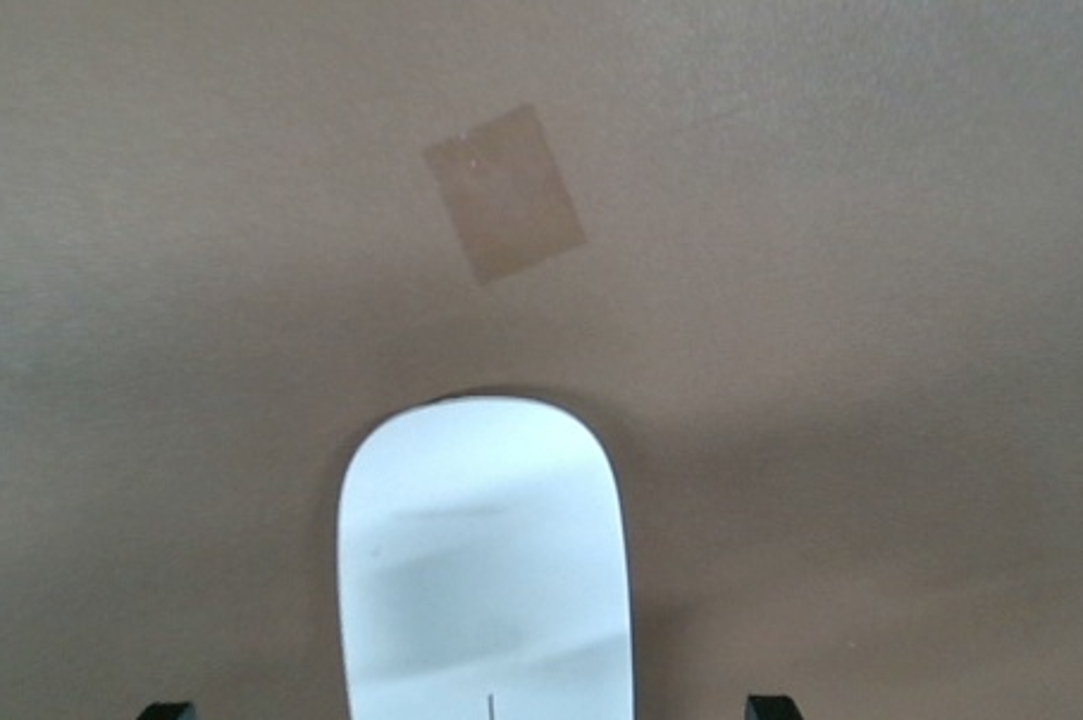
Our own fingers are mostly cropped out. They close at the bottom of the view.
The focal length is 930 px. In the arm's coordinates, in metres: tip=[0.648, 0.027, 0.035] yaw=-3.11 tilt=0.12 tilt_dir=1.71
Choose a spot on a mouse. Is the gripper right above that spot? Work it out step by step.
Mouse: pixel (483, 547)
Going straight down, the gripper lands at: (482, 646)
Error right in the image ≈ 0.002 m
Error up in the image ≈ 0.021 m
Image right, in the arm's axes = (cos(yaw), sin(yaw)) = (cos(-3.11), sin(-3.11)) = (-1.000, -0.032)
Image up, in the arm's axes = (-sin(yaw), cos(yaw)) = (0.032, -1.000)
Move = error right * image right + error up * image up = 0.002 * (-1.000, -0.032) + 0.021 * (0.032, -1.000) = (-0.001, -0.021) m
New position = tip + move = (0.648, 0.027) + (-0.001, -0.021) = (0.647, 0.006) m
Length of the move = sqrt((-0.001)^2 + (-0.021)^2) = 0.021 m
Lined up (within 0.02 m)? 0.021 >= 0.02, so no
